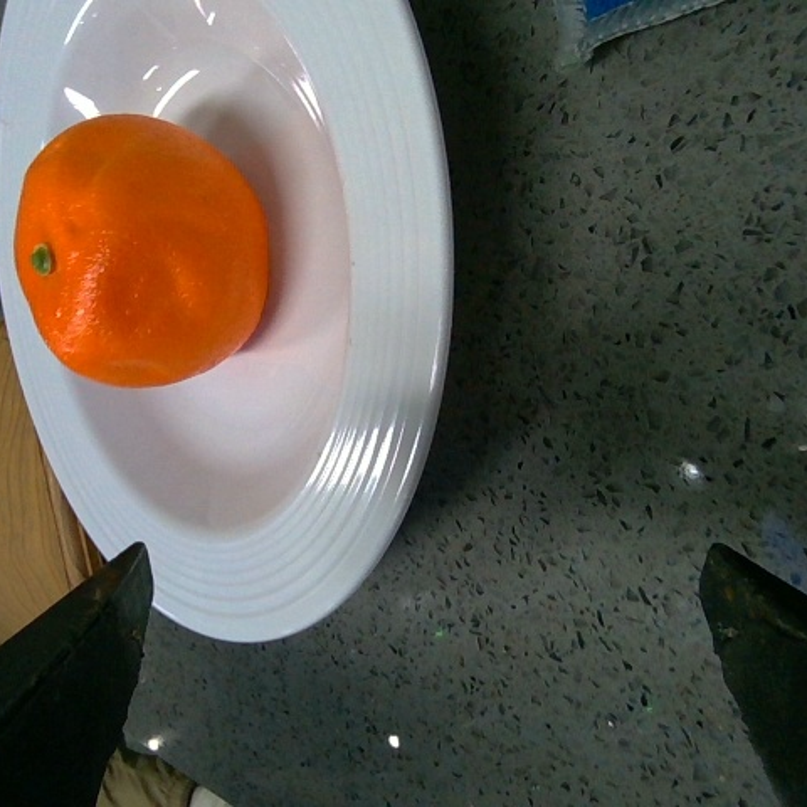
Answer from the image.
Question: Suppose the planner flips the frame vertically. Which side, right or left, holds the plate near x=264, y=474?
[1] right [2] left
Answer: 2

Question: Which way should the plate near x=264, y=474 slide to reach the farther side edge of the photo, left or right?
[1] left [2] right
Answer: 2

